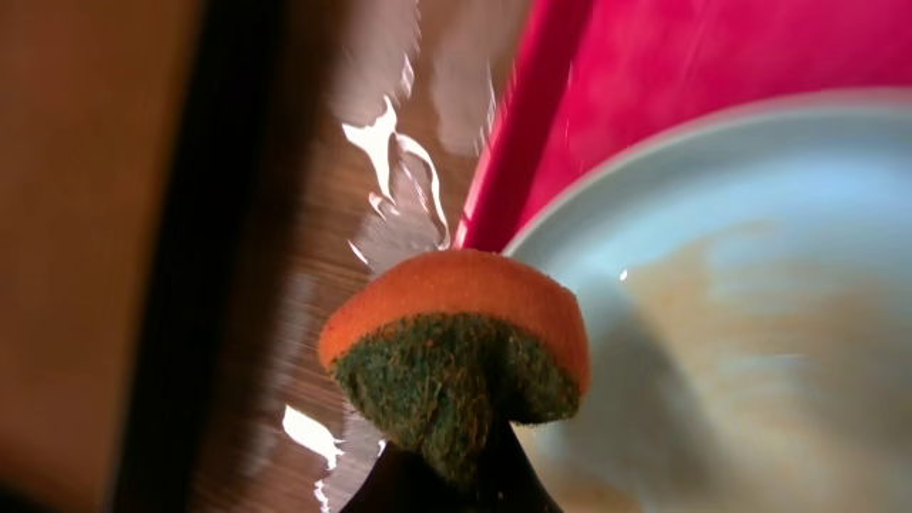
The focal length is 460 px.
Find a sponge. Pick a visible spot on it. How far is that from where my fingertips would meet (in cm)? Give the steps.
Where the fingertips would meet: pixel (452, 421), depth ≈ 9.5 cm
Sponge: pixel (453, 348), depth ≈ 7.0 cm
Ahead = object depth - fingertip depth = 7.0 - 9.5 = -2.5 cm
Right of the fingertips ≈ 0.0 cm
Down from the fingertips ≈ -2.0 cm
Straight-line distance = √(ahead² + right² + down²) = √((-2.5)² + 0.0² + (-2.0)²) = 3.2 cm
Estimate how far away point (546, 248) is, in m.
0.140
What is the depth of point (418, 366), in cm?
7.0
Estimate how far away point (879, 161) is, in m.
0.117
